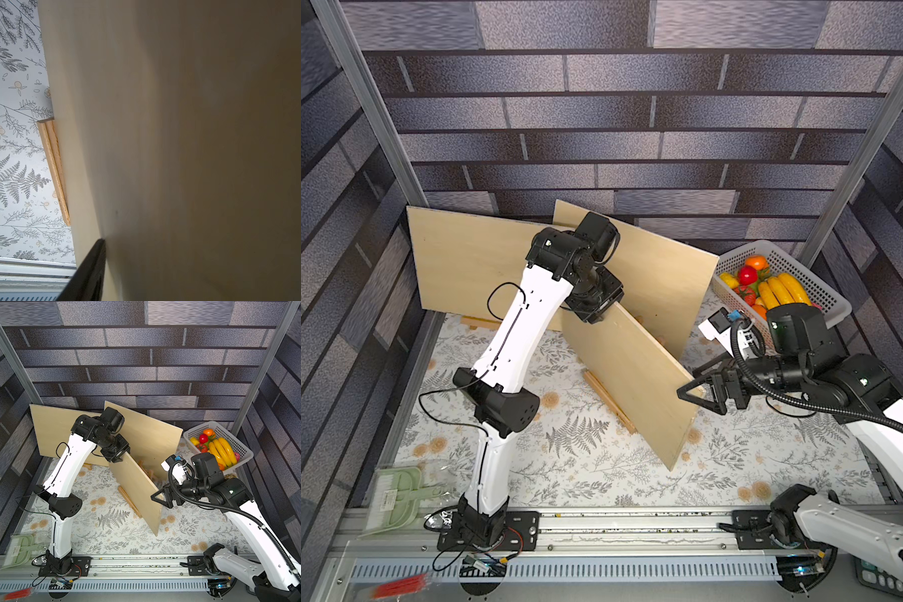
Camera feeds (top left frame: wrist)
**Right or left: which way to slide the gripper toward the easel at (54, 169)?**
Left

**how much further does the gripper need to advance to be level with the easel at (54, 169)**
0.169m

